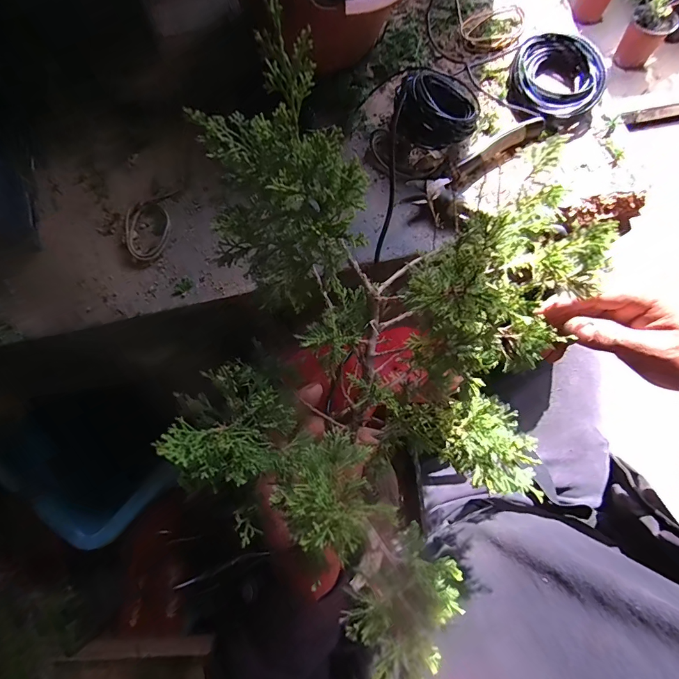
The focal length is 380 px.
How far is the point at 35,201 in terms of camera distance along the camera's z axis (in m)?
0.394

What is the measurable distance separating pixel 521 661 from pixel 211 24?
63.3 centimetres

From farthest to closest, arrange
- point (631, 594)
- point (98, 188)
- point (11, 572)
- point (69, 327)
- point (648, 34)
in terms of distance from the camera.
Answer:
1. point (648, 34)
2. point (11, 572)
3. point (98, 188)
4. point (69, 327)
5. point (631, 594)

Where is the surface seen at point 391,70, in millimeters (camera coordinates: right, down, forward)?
(57, -294, 411)

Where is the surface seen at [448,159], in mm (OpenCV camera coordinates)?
(111, -184, 384)

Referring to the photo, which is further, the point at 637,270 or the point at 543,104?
the point at 637,270

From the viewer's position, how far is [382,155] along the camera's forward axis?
1.259 feet

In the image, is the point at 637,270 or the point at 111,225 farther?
the point at 637,270

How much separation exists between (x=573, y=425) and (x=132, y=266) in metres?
0.541

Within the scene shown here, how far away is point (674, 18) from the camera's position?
1.085m

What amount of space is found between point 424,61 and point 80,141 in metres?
0.382

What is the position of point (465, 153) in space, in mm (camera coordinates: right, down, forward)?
(129, -190, 385)

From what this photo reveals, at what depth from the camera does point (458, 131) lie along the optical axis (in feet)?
1.154

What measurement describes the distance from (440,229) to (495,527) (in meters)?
0.279

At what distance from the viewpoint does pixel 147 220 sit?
380mm

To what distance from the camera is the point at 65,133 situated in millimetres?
399

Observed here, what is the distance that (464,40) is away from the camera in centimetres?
41.5

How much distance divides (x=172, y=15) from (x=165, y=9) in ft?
0.051

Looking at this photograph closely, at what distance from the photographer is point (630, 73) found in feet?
3.741

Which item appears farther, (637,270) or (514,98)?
(637,270)

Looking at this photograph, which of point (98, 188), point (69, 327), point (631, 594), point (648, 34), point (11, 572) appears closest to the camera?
point (631, 594)

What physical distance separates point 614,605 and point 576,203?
1.072 feet

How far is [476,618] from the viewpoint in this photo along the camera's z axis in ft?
0.916
